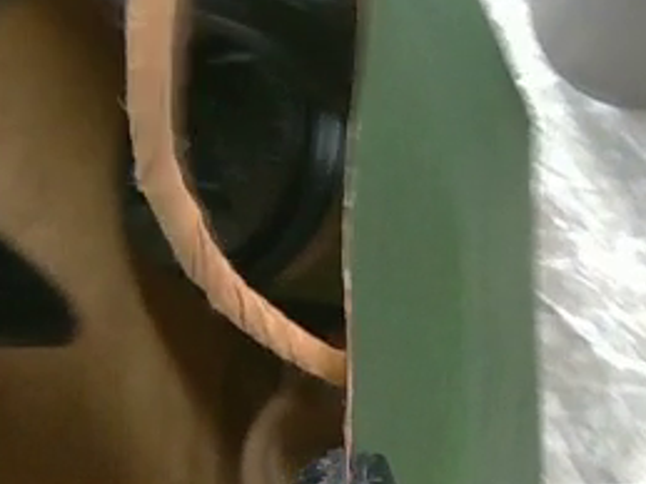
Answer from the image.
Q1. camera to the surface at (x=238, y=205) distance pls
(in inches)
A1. 11.6 in

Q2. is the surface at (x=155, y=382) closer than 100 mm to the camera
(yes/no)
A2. no

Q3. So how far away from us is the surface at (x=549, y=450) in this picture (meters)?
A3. 0.425 m

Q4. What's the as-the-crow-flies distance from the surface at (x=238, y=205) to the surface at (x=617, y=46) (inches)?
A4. 9.1 in

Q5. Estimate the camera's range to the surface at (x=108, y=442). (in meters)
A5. 0.295 m

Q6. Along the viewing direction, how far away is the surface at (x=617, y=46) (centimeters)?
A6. 44.4 cm

